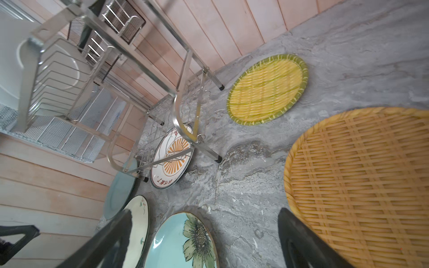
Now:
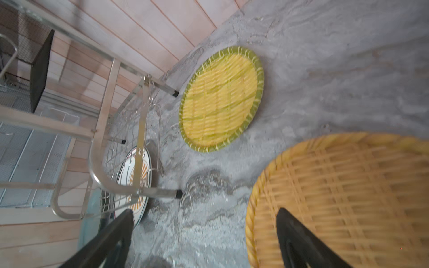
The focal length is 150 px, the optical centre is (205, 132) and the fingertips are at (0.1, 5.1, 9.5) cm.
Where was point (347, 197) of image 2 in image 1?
[366, 149]
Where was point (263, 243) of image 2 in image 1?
[298, 181]
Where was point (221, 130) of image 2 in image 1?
[266, 111]
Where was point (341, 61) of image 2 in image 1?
[370, 69]
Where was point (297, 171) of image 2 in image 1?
[329, 134]
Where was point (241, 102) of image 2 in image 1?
[285, 92]
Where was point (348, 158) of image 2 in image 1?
[370, 124]
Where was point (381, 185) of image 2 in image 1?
[391, 139]
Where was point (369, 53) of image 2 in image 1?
[391, 65]
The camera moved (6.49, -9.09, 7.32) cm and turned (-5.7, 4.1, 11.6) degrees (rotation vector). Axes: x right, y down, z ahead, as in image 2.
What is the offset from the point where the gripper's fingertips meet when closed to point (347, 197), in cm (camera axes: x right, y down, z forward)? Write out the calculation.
In image 1: (366, 149)
Lens distortion: small
Without the rotation = (366, 149) rotated by (5.7, -4.1, -11.6) degrees = (344, 104)
Shift in y = 104 - 197 = -93 px
Pixels from centre = 104 - 132 = -28 px
Depth = (focal length · move down - pixels from centre · move ahead) / shift = (150 · (-9.09) - (-28) · 7.32) / (-93) = (-1363.5 - (-204.96)) / (-93) = -1158.54 / (-93) = 12.5 cm
Right of the camera ≈ 11.8 cm
Down from the camera ≈ 5.1 cm
From the fingertips = (right, down, depth) - fingertips = (11.8, 5.1, 12.5) - (0.1, 5.1, 9.5) = (11.7, 0.0, 3.0) cm
Between the fingers? no
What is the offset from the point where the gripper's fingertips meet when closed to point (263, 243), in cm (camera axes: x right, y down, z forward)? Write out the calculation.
In image 1: (298, 181)
Lens distortion: small
Without the rotation = (298, 181) rotated by (5.7, -4.1, -11.6) degrees = (288, 146)
Shift in y = 146 - 243 = -97 px
Pixels from centre = 146 - 132 = 14 px
Depth = (focal length · move down - pixels from centre · move ahead) / shift = (150 · (-9.09) - 14 · 7.32) / (-97) = (-1363.5 - 102.48) / (-97) = -1465.98 / (-97) = 15.1 cm
Right of the camera ≈ 5.8 cm
Down from the camera ≈ 10.5 cm
From the fingertips = (right, down, depth) - fingertips = (5.8, 10.5, 15.1) - (0.1, 5.1, 9.5) = (5.7, 5.4, 5.6) cm
Between the fingers? no
